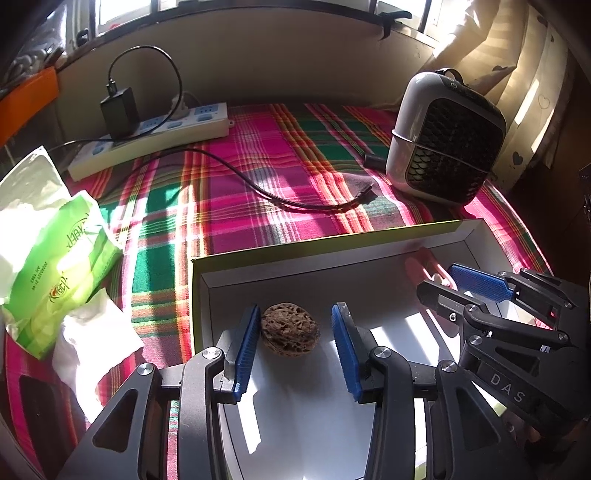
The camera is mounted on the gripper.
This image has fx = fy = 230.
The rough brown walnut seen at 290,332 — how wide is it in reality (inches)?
1.1 inches
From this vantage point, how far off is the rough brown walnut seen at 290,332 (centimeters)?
10.3 centimeters
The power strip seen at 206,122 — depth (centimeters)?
23.2 centimeters
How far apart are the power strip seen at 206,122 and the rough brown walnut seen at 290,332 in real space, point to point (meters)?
0.258 meters
